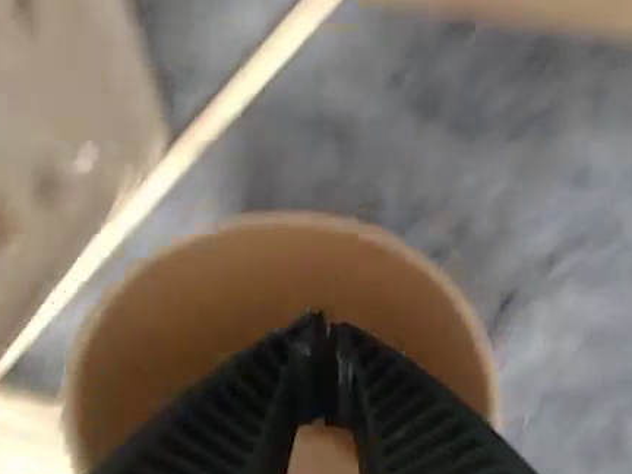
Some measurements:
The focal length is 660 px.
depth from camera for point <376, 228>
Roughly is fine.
17 centimeters
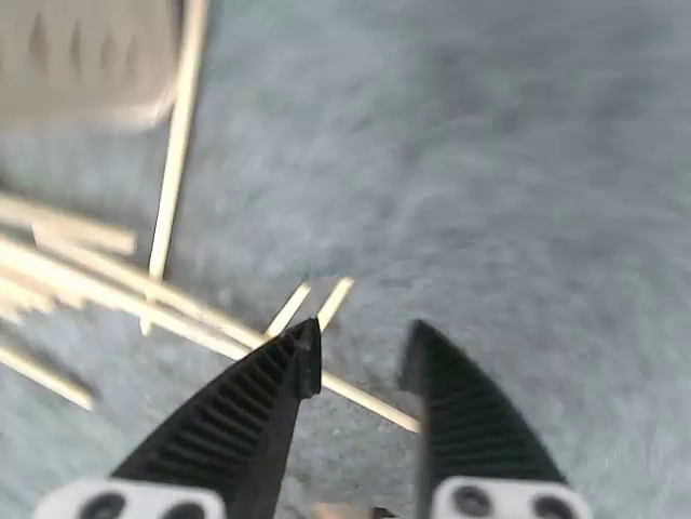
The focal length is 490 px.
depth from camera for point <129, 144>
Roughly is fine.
20 centimeters
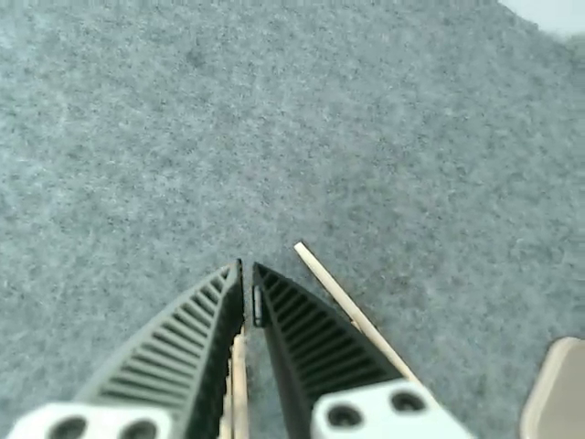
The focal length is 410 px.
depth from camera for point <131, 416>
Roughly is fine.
7 centimeters
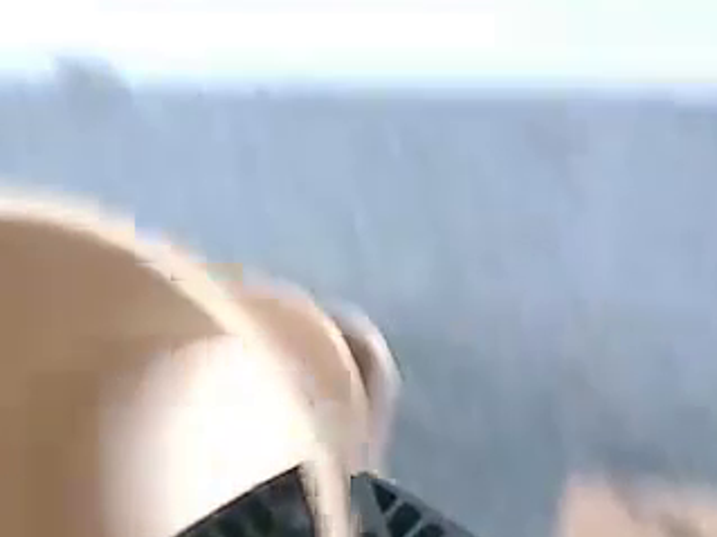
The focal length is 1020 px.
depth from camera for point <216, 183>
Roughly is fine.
51 centimeters
